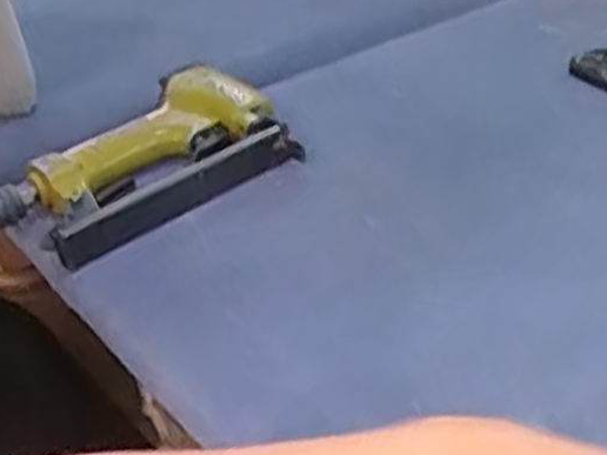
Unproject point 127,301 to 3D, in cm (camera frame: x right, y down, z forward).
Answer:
(-11.2, 4.7, 59.9)

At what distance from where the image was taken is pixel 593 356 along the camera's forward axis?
1.521ft

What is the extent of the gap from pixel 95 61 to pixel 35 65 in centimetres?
10.0

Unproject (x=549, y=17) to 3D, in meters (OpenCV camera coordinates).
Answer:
(0.227, -0.194, 0.848)

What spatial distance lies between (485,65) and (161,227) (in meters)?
0.312

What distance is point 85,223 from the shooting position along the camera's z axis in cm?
57.7

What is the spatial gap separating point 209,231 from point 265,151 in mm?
74

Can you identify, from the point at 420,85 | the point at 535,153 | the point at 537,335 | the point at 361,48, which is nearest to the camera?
the point at 537,335

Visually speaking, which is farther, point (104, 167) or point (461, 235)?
point (104, 167)

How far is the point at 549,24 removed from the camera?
0.828 meters

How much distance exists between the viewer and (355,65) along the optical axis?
2.650 ft

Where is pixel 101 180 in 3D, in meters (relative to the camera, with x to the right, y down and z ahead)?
(-0.135, -0.032, 0.631)

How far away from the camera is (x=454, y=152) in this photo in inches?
24.07

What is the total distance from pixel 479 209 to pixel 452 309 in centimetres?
8.4

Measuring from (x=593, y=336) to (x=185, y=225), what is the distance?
26.5 centimetres

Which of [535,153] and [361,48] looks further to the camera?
[361,48]

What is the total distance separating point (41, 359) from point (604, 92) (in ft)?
1.447

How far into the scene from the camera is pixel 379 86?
2.443 ft

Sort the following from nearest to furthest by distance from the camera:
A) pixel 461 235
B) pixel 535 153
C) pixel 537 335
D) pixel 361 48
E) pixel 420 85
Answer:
1. pixel 537 335
2. pixel 461 235
3. pixel 535 153
4. pixel 420 85
5. pixel 361 48

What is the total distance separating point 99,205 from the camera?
58.6cm

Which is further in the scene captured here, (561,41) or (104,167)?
(561,41)

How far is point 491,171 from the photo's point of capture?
586 millimetres

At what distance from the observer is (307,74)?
31.12 inches
